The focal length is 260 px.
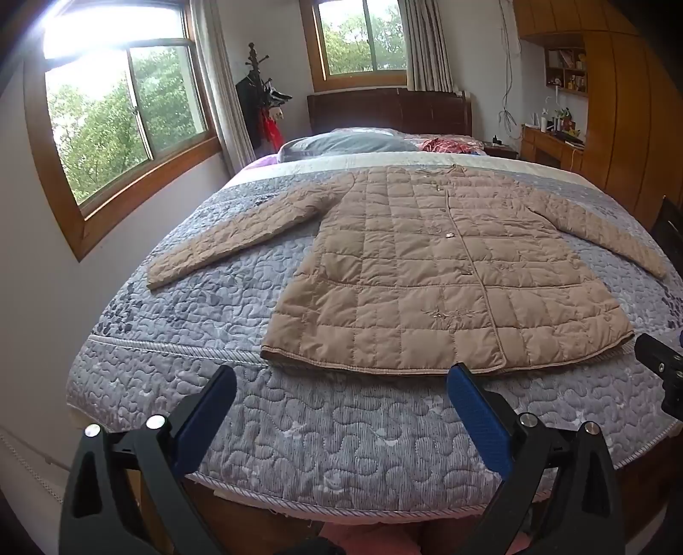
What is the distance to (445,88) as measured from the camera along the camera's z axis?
6.277 ft

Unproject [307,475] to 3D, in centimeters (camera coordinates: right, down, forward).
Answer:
(-2.9, 15.6, 17.6)

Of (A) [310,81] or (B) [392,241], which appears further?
(A) [310,81]

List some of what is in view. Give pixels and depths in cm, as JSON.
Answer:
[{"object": "bed", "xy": [179, 384], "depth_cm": 24.6}, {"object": "pillows", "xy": [346, 143], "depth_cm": 105.0}, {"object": "tan quilted jacket", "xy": [427, 273], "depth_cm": 31.1}]

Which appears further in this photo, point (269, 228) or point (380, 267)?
point (269, 228)

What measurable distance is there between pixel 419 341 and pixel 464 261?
14.6cm

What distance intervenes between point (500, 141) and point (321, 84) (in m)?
2.04

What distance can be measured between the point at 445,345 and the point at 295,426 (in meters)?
0.16

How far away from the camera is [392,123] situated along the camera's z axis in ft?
7.48

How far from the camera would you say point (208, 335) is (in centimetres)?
30.2

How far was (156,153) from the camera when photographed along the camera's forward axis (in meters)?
1.17

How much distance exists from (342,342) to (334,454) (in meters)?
0.11

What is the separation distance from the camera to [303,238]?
0.43 m

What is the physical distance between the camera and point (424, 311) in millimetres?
267

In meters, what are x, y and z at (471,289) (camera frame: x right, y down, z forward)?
(0.153, 0.000, 0.279)

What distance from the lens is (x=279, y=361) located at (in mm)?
252

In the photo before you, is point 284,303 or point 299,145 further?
point 299,145

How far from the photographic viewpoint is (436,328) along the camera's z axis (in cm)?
25.0
